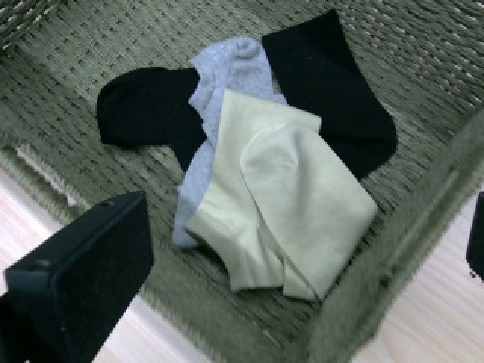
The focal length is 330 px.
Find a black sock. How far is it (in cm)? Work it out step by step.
Position in the image: (322, 82)
Edges: (295, 27), (371, 170)
Apparent size = √((371 − 295)² + (170 − 27)²) = 162 px
Actual size ≈ 14.7 cm
Depth = focal length × actual size / apparent size = 330 × 14.7 / 162 = 29.9 cm
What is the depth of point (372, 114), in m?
0.280
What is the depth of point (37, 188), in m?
0.162
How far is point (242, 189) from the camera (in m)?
0.246
